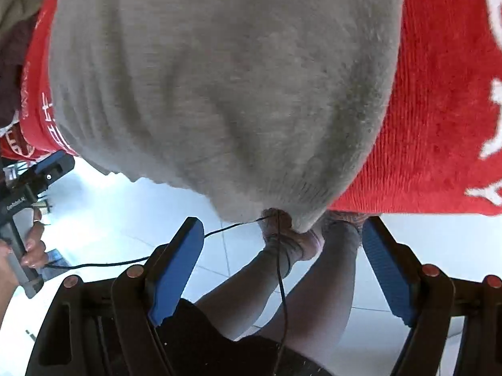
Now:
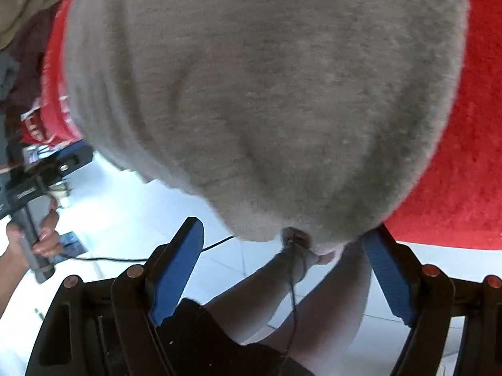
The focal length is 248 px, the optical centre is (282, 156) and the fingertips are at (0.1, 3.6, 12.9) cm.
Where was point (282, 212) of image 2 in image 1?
[264, 185]
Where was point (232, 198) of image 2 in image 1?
[220, 176]
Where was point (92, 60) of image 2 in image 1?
[82, 63]
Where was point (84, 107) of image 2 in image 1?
[72, 111]
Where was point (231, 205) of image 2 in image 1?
[219, 183]
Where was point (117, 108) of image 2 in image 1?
[109, 105]
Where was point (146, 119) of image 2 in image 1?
[141, 110]
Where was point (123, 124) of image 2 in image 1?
[115, 121]
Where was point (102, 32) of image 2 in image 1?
[96, 35]
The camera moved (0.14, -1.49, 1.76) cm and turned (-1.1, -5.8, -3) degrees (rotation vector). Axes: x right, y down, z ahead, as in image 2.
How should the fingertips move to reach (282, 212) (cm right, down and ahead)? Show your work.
Match in image 1: (264, 185)
Lens distortion: small
Corrected for the turn = (264, 185) rotated by (1.1, 5.8, 3) degrees = (288, 180)
Parallax in y = 180 - 212 = -32 px
Pixels from centre = 180 - 156 = 24 px
Depth = (focal length · move down - pixels from centre · move ahead) / parallax = (248 · (-1.49) - 24 · 1.76) / (-32) = (-369.52 - 42.24) / (-32) = -411.76 / (-32) = 12.9 cm
Right of the camera = (x - centre x) · depth / focal length = (282 - 282) · 12.9 / 248 = 0.0 cm
Down from the camera = (y - centre y) · depth / focal length = (212 - 156) · 12.9 / 248 = 2.9 cm
Offset = (right, down, depth) - fingertips = (0.0, 2.9, 12.9) - (0.1, 3.6, 12.9) = (-0.1, -0.7, 0.0) cm
Would the fingertips close on that exact spot? yes
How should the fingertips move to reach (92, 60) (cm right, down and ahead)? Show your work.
Match in image 1: (82, 63)
Lens distortion: too large to triangulate
Depth ≈ 14.8 cm
Right of the camera ≈ -15.6 cm
Down from the camera ≈ -7.9 cm
Offset = (right, down, depth) - fingertips = (-15.6, -7.9, 14.8) - (0.1, 3.6, 12.9) = (-15.7, -11.5, 1.9) cm
Would the fingertips close on that exact spot? no
